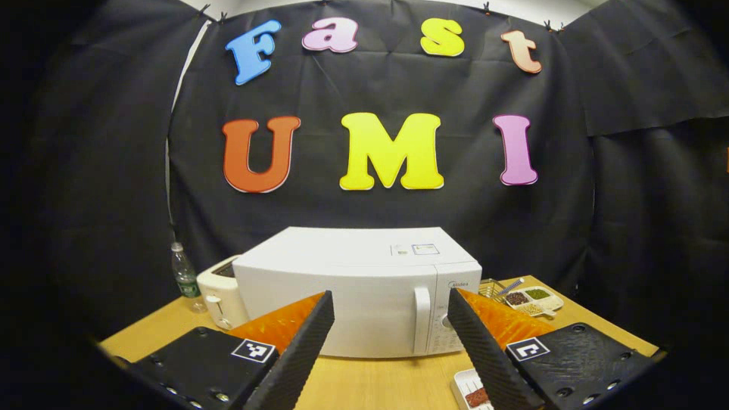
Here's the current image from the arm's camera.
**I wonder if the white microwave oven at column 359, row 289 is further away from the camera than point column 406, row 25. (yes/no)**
no

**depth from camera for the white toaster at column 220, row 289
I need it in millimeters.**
approx. 373 mm

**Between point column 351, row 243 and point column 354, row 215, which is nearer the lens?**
point column 351, row 243

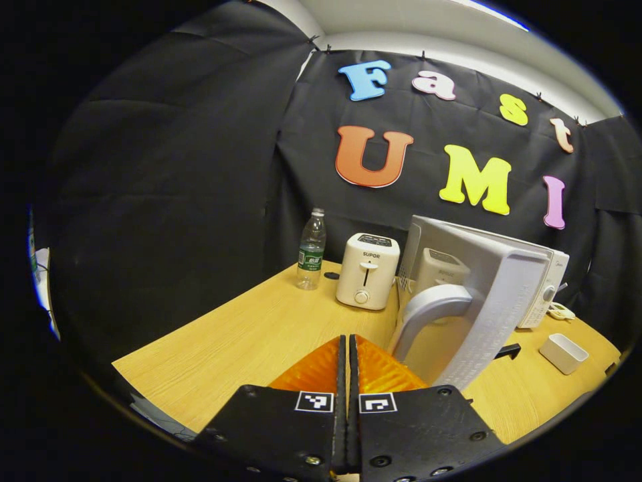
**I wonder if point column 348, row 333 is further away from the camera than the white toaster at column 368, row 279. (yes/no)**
no

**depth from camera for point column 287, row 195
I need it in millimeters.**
approx. 817 mm

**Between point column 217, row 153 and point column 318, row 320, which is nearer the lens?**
point column 318, row 320

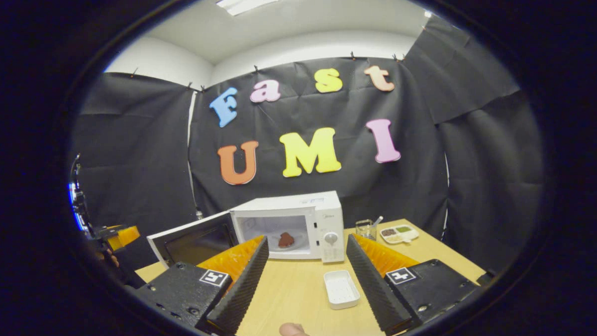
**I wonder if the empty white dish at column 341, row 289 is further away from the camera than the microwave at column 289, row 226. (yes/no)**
no

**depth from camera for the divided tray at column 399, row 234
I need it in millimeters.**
approx. 575 mm

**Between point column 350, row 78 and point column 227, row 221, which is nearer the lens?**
point column 227, row 221

